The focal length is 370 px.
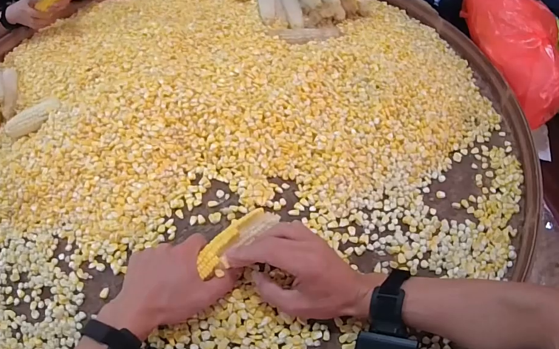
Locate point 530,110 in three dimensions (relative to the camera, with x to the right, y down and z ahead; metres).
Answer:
(0.475, -0.111, 0.577)

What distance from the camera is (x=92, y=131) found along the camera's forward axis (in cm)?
53.3

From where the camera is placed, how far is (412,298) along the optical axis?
0.35 m

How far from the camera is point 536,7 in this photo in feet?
1.73

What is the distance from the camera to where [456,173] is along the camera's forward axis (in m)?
0.55

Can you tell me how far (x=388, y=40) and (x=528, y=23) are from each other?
0.32 m

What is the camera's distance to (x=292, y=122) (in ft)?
1.89

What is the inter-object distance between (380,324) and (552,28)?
0.62 m

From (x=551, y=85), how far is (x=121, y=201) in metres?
0.75

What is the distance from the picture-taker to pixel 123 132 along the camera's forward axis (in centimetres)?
53.6

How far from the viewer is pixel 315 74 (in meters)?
0.65

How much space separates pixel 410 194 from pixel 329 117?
0.18 meters

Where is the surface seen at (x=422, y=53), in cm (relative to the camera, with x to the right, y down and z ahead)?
(30.7, -24.9, 71.7)

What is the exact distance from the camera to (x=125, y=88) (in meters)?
0.58

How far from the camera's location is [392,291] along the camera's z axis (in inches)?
14.52

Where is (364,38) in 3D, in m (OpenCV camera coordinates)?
(0.190, -0.290, 0.757)
